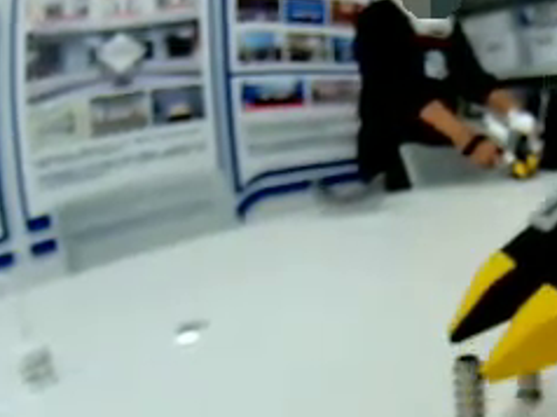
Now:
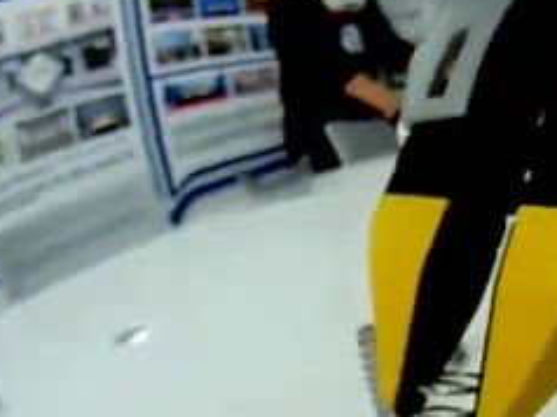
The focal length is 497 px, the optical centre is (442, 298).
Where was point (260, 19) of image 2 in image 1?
[346, 32]
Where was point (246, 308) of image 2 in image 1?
[319, 316]
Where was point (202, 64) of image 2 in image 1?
[282, 68]
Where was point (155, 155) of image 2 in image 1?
[226, 150]
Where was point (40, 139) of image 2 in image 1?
[114, 117]
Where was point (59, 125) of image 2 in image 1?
[134, 106]
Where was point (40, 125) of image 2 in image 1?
[115, 103]
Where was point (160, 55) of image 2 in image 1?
[242, 52]
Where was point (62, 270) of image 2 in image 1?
[124, 249]
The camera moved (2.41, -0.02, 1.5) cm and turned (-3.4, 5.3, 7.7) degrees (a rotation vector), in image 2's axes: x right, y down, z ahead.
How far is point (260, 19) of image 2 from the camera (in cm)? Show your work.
Same point in image 1: (346, 32)
Lens distortion: too large to triangulate
Estimated depth ≈ 223.8 cm
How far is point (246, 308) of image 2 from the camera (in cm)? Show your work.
Same point in image 1: (319, 316)
Lens distortion: too large to triangulate
Estimated depth ≈ 44.0 cm
